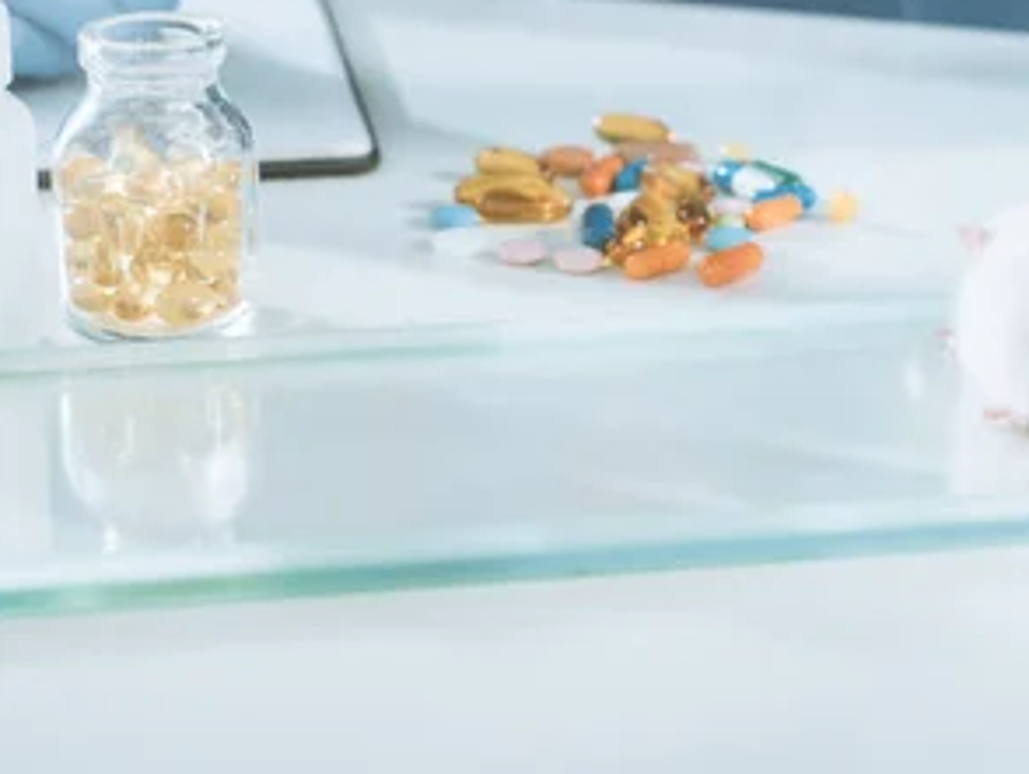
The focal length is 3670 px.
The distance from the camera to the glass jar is 87 cm.
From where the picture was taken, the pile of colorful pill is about 94 cm away.
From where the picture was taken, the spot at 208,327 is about 87 cm away.
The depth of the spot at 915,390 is 85 cm.
